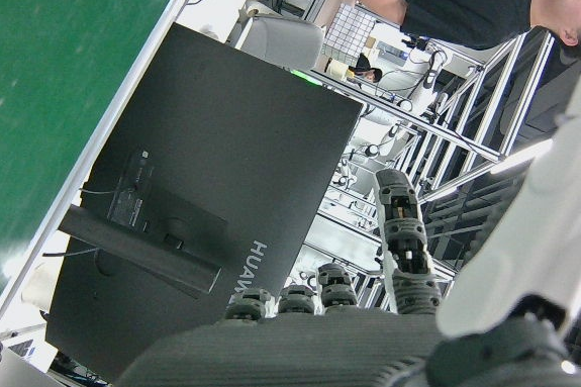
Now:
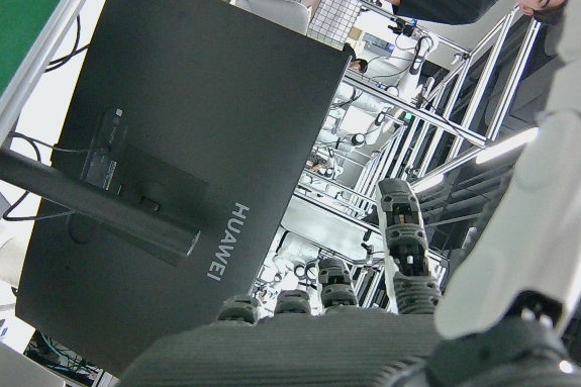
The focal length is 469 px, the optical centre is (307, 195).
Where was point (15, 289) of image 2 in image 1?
[45, 313]
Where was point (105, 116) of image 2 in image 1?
[132, 158]
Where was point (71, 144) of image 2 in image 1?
[99, 187]
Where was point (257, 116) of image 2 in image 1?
[274, 160]
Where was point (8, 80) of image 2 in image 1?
[64, 179]
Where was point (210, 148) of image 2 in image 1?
[230, 189]
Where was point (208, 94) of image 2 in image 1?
[228, 139]
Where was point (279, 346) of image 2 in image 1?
on the gripper
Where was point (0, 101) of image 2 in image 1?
[57, 197]
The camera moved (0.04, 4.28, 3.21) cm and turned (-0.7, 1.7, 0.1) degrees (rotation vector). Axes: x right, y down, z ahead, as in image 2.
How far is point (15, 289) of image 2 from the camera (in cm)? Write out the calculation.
Same point in image 1: (45, 313)
Lens distortion: small
With the camera's turn undone = (45, 313) rotated by (0.7, -1.7, -0.1) degrees = (27, 309)
Shift in y = 309 - 289 = 20 px
Pixels from centre = 309 - 195 = 114 px
Depth = (focal length * move down - pixels from centre * move ahead) / shift = (469 * 4.28 - 114 * 3.21) / 20 = (2007.32 - 365.94) / 20 = 1641.38 / 20 = 82.1 cm
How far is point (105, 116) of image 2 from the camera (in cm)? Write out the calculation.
Same point in image 1: (132, 158)
Lens distortion: small
With the camera's turn undone = (132, 158) rotated by (0.7, -1.7, -0.1) degrees = (116, 152)
Shift in y = 152 - 116 = 36 px
Pixels from centre = 152 - 195 = -43 px
Depth = (focal length * move down - pixels from centre * move ahead) / shift = (469 * 4.28 - (-43) * 3.21) / 36 = (2007.32 - (-138.03)) / 36 = 2145.35 / 36 = 59.6 cm
